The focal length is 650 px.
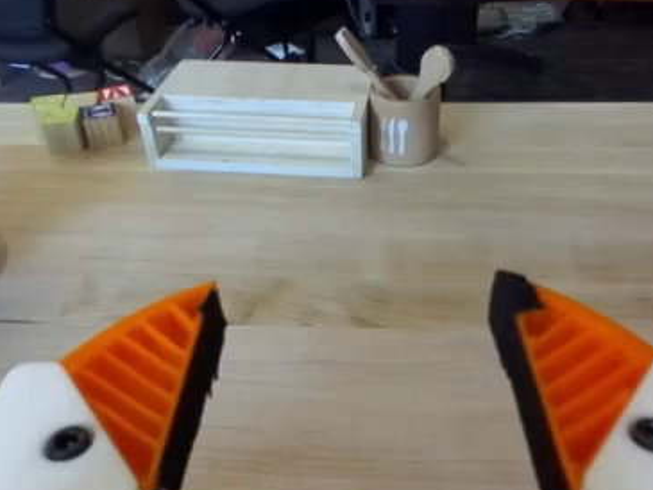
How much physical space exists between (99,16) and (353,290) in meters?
2.093

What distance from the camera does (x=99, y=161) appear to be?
0.582 meters

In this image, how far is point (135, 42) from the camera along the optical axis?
268.7cm

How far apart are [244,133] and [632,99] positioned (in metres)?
2.424

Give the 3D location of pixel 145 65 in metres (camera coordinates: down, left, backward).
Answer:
(-0.739, 0.740, -2.728)

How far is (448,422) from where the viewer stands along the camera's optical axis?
35.4 centimetres

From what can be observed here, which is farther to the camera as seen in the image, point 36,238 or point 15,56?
point 15,56

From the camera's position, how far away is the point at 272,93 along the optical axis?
1.832 ft

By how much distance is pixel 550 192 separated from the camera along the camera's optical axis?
526mm

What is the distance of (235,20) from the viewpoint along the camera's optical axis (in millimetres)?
2410

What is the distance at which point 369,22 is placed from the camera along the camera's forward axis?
319.0 cm

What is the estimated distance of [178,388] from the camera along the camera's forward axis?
0.471ft

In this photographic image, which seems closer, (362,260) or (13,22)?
(362,260)

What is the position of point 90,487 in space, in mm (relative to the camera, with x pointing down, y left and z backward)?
(41, 40, -112)

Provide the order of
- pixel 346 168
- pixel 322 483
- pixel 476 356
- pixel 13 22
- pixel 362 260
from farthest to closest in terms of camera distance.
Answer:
pixel 13 22 → pixel 346 168 → pixel 362 260 → pixel 476 356 → pixel 322 483

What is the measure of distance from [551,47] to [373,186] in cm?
274.7

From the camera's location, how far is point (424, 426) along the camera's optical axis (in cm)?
35.2

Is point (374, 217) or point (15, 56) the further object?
point (15, 56)

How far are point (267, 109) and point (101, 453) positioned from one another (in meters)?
0.456

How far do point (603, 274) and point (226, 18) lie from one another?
2.184 m

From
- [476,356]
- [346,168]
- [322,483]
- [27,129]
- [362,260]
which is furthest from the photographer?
[27,129]

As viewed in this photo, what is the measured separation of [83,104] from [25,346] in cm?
27.5

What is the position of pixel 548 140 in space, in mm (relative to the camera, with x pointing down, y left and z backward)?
(-95, -201, -591)
